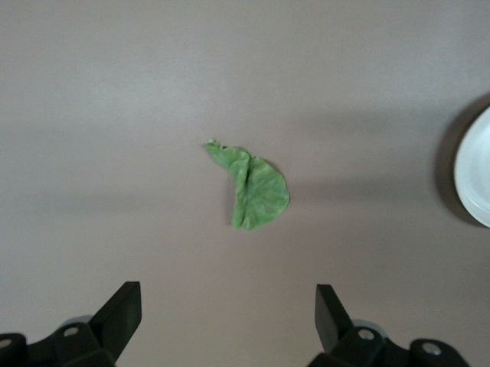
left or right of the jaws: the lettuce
Right.
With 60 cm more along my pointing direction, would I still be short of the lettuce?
No.
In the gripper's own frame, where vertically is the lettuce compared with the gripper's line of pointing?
3.3 cm up.
